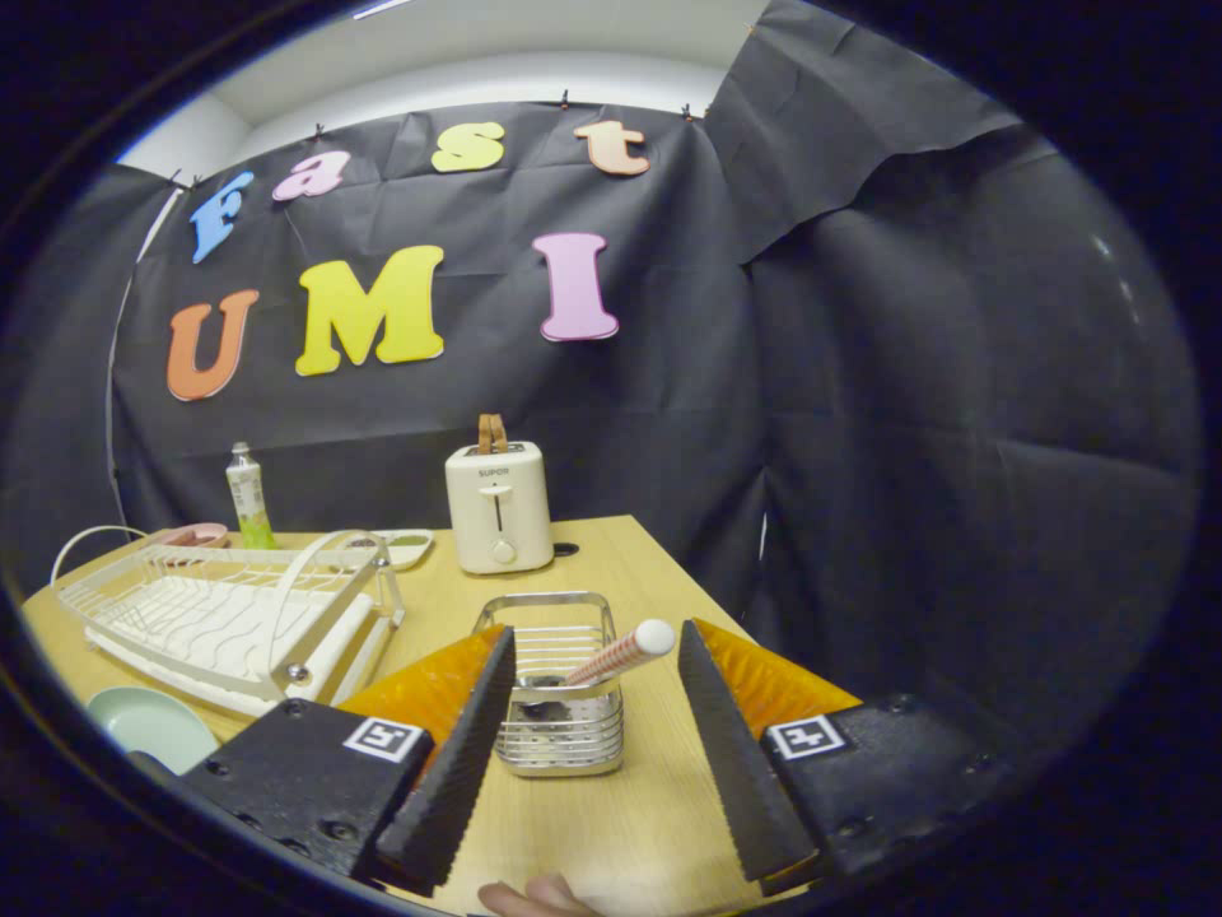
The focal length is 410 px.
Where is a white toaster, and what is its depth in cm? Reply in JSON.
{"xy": [495, 482], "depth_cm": 46.3}
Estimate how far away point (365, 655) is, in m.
0.261
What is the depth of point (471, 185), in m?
0.731
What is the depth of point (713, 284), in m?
0.852
